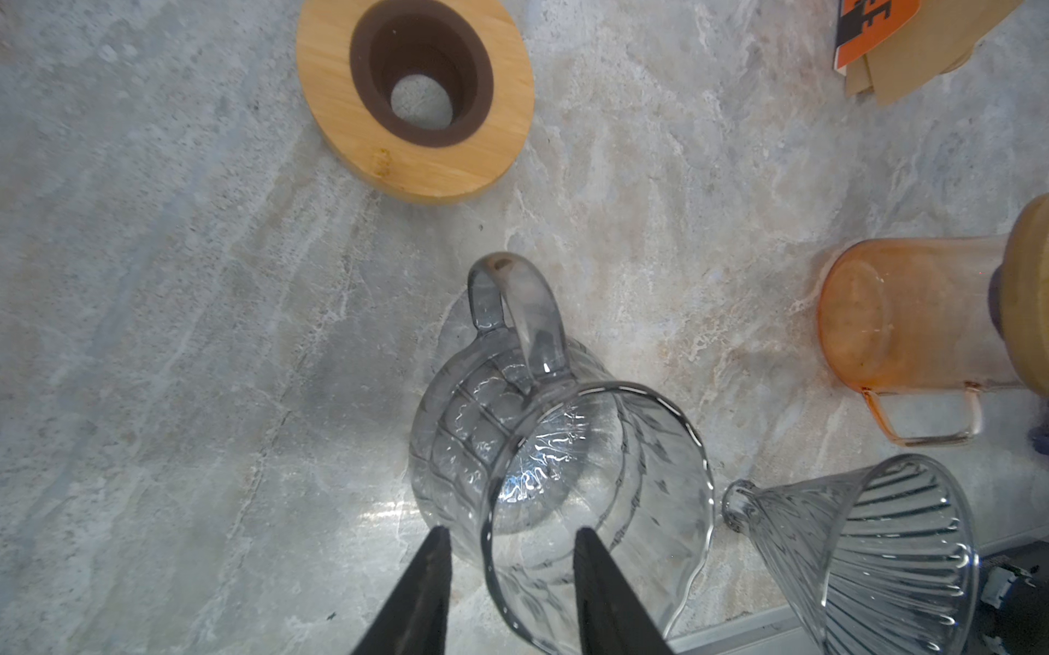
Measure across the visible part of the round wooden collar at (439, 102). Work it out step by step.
Real size ~ 9.6 cm
Edge pixels: (307, 102), (533, 102)
Size in the image = 533 - 307 = 226 px
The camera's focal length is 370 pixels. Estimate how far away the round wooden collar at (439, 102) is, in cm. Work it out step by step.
Depth = focal length * real size / size in the image = 370 * 9.6 / 226 = 15.7 cm
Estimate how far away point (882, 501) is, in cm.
19.3
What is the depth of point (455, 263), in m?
0.189
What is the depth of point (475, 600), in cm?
19.2
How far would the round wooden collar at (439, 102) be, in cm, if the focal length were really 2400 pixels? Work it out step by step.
Depth = focal length * real size / size in the image = 2400 * 9.6 / 226 = 101.9 cm
